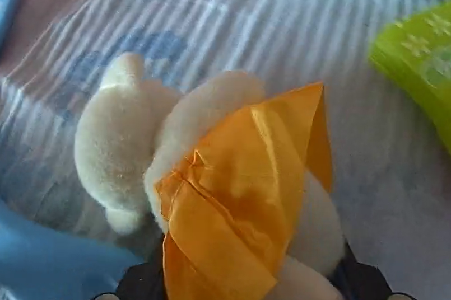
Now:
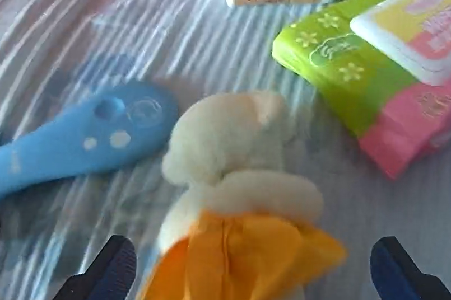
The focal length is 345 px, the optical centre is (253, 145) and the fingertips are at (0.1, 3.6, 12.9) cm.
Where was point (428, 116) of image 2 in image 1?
out of view
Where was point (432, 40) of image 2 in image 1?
out of view
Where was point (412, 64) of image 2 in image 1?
out of view
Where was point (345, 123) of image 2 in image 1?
out of view
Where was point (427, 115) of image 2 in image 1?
out of view
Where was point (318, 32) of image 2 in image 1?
[429, 38]
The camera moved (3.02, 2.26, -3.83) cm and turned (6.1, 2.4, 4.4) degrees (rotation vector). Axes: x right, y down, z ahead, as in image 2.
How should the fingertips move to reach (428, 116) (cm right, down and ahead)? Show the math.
Same point in image 1: out of view, so can't triangulate
Depth by eye ≈ 13.3 cm
Right of the camera ≈ 7.5 cm
Down from the camera ≈ -1.2 cm
From the fingertips = (right, down, depth) − fingertips = (7.5, -1.2, 13.3) − (0.1, 3.6, 12.9) = (7.4, -4.8, 0.4) cm
Is that point where the fingertips would close? no
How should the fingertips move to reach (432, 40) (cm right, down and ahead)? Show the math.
Same point in image 1: out of view, so can't triangulate
Depth by eye ≈ 15.0 cm
Right of the camera ≈ 9.0 cm
Down from the camera ≈ -5.3 cm
From the fingertips = (right, down, depth) − fingertips = (9.0, -5.3, 15.0) − (0.1, 3.6, 12.9) = (8.9, -8.9, 2.1) cm
Is that point where the fingertips would close? no
